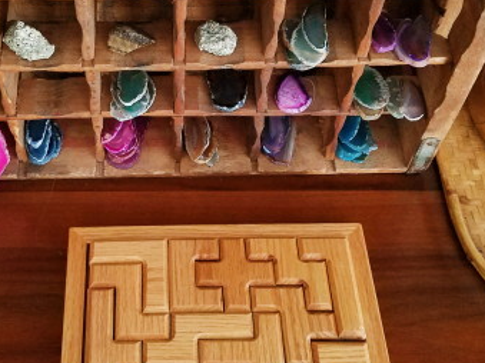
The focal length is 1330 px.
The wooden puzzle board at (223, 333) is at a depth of 83.4 cm.
